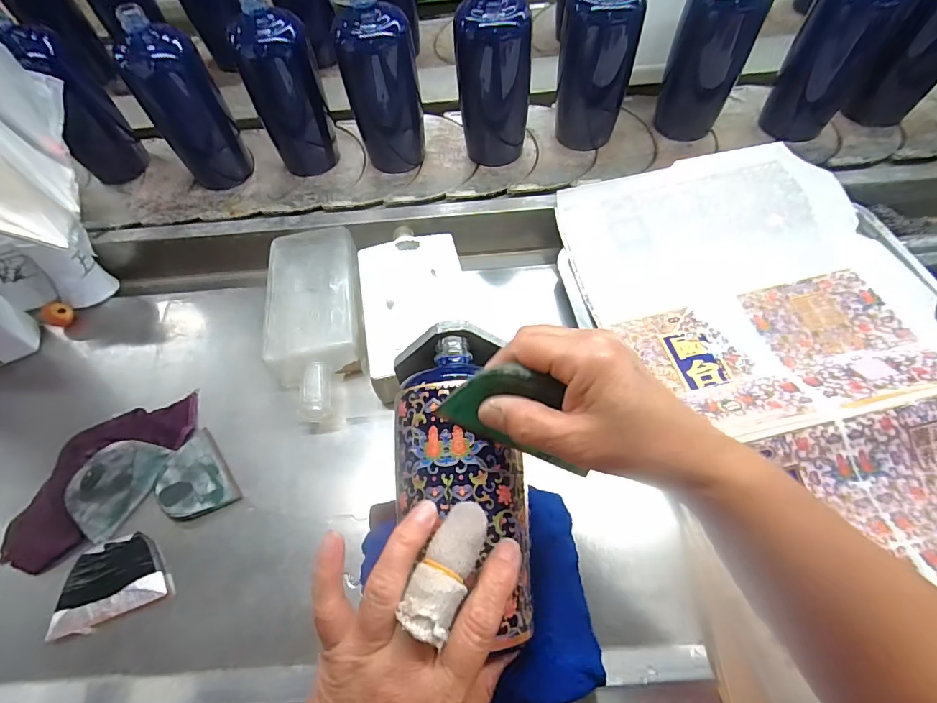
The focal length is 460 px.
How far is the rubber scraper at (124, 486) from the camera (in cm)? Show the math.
Endpoints: (163, 447), (87, 539)
Physical size: about 10.5 cm
Size in the image = sqrt((163 - 87)^2 + (539 - 447)^2) = 119 px
Depth = focal length * physical size / size in the image = 460 * 10.5 / 119 = 40.6 cm
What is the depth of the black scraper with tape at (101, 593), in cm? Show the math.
Endpoints: (45, 637), (170, 576)
Physical size: about 11.2 cm
Size in the image = sqrt((170 - 45)^2 + (637 - 576)^2) = 139 px
Depth = focal length * physical size / size in the image = 460 * 11.2 / 139 = 37.1 cm
